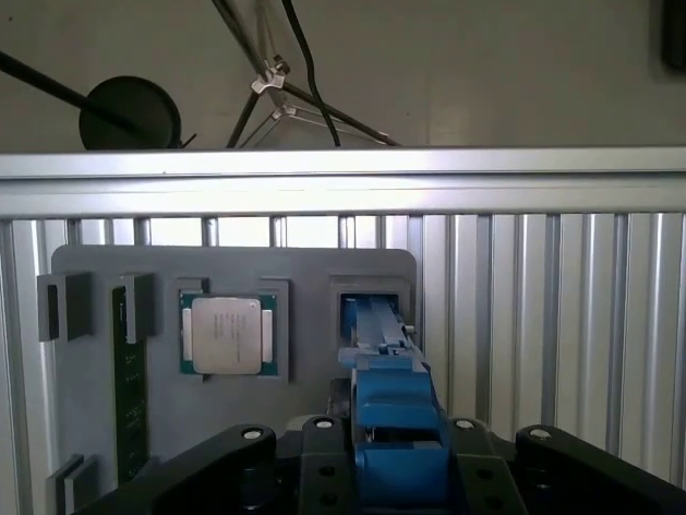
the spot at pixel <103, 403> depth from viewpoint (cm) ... 24
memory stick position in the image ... <128, 366>
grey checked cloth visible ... False.
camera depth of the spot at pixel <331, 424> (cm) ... 11
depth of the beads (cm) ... Beads not found.
